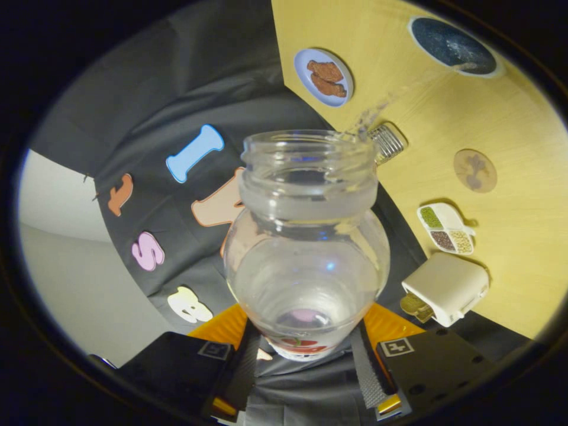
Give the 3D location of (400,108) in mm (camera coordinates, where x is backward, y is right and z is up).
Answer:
(-252, 198, 220)

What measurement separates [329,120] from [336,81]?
0.218 metres

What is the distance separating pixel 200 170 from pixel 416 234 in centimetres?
84.0

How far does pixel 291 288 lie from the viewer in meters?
0.068

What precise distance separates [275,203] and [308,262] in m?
0.027

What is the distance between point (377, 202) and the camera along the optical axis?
0.638 m

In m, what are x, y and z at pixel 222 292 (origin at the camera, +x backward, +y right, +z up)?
(-0.740, -0.273, -0.384)

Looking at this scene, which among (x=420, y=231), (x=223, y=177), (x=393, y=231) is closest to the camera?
(x=420, y=231)

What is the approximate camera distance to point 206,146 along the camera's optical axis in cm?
73.1

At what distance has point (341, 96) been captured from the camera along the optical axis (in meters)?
0.346

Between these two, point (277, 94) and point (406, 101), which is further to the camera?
point (277, 94)

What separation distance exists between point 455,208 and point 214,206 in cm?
75.8

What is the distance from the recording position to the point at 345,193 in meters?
0.061

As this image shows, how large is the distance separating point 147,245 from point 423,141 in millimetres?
1154

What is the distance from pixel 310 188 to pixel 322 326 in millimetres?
64

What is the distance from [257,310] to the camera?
72mm

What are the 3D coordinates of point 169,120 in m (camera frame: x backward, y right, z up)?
(-0.768, -0.614, 0.547)

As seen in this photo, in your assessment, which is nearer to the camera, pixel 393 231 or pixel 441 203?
pixel 441 203

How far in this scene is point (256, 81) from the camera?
652mm

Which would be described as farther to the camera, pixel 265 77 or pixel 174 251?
pixel 174 251

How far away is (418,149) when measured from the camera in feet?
0.942

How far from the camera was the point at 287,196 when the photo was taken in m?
0.061

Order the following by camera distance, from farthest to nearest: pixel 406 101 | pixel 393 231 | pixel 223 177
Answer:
pixel 223 177
pixel 393 231
pixel 406 101
